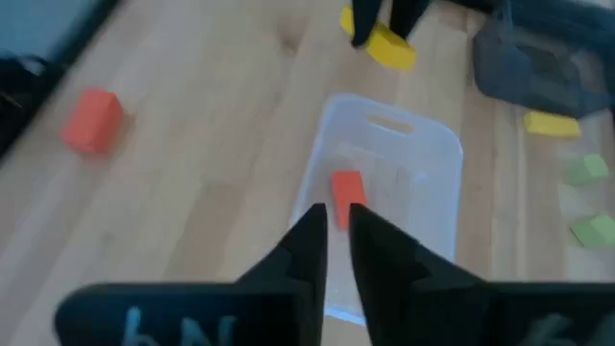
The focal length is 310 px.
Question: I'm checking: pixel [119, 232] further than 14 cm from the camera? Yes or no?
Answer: Yes.

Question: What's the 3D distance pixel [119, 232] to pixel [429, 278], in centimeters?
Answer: 31.7 cm.

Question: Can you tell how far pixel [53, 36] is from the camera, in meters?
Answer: 0.370 m.

